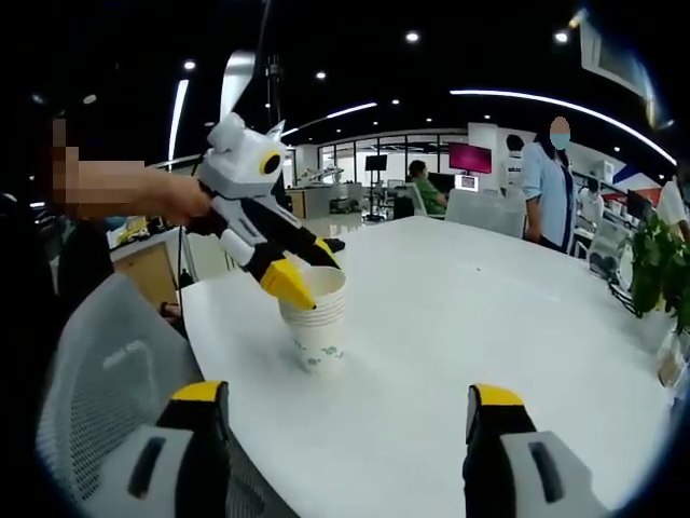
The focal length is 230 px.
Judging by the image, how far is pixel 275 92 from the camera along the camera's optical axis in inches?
22.36

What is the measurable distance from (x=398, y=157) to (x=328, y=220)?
7.802 feet

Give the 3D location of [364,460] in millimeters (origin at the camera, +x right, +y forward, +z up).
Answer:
(16, 152, -165)

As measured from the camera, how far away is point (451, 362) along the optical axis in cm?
25.9

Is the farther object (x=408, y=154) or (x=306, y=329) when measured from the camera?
(x=408, y=154)

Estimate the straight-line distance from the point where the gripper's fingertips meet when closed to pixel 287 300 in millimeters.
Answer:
91

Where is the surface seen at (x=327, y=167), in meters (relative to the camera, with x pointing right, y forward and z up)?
(-0.488, 5.199, 2.698)

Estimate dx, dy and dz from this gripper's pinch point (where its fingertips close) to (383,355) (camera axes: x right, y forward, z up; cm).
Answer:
(3.7, 15.4, -5.0)

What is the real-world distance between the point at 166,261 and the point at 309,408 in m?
1.82

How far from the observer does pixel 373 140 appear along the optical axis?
192.29 inches

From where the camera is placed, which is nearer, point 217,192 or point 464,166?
point 217,192

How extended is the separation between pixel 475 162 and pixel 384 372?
2940 mm

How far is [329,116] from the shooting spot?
3.93 metres

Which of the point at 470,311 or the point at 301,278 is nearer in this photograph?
the point at 301,278

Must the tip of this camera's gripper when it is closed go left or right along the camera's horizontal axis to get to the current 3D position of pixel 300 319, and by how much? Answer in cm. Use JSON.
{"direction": "left", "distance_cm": 5.4}

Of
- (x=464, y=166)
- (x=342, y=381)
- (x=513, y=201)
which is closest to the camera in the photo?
(x=342, y=381)

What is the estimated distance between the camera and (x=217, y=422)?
0.215 feet

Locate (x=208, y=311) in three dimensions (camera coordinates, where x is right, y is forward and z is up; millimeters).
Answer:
(-270, 380, -70)

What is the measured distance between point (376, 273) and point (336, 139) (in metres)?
5.80

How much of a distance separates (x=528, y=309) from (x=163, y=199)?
24.18 inches

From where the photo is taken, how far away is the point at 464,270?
0.52 metres

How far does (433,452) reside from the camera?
15.1cm

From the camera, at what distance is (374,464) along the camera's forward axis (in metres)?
0.15

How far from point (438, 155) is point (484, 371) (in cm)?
534.5

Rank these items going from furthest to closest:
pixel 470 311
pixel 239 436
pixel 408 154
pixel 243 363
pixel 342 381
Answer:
pixel 408 154, pixel 470 311, pixel 243 363, pixel 342 381, pixel 239 436

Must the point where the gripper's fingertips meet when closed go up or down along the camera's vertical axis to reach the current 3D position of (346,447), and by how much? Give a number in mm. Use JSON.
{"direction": "down", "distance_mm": 104}

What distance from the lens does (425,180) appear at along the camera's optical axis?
2.01 meters
